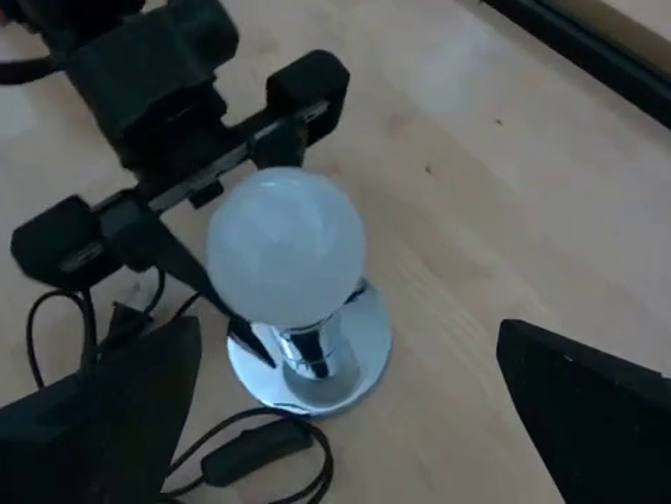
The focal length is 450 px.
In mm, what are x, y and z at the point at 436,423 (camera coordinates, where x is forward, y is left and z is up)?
(251, -55, -93)

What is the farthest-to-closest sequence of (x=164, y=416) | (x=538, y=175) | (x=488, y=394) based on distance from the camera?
(x=538, y=175) → (x=488, y=394) → (x=164, y=416)

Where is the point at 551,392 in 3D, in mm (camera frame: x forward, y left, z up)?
(89, -41, -27)

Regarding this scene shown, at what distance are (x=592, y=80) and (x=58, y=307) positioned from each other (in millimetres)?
425

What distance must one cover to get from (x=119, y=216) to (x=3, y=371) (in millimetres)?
157

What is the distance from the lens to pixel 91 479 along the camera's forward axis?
61 millimetres

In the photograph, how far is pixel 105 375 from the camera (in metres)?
0.071

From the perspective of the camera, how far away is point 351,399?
25.8cm

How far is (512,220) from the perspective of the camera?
0.305 metres

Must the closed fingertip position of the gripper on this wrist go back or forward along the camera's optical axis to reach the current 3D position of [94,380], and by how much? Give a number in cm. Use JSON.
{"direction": "back", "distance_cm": 4.0}

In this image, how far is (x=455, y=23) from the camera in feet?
1.303

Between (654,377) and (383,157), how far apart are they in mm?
276

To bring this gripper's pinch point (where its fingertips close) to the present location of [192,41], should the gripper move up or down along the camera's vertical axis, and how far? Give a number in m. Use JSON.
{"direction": "up", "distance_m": 0.110}

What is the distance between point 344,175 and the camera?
0.331 metres

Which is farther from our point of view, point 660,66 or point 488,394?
point 660,66

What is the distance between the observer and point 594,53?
364 millimetres

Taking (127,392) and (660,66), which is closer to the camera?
(127,392)

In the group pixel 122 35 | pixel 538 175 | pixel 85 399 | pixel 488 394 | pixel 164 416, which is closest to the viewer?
pixel 85 399

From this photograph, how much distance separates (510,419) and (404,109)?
231 millimetres

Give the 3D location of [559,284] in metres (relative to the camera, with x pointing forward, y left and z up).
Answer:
(0.281, -0.134, -0.020)

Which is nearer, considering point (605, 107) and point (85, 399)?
point (85, 399)

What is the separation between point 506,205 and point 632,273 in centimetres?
8.3

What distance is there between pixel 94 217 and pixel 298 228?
12.3 centimetres

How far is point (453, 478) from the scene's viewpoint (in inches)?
9.36

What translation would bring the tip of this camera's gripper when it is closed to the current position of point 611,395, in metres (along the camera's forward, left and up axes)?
(-0.035, -0.040, -0.004)

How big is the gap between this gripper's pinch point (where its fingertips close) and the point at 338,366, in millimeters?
160

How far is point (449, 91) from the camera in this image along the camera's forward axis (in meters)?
0.363
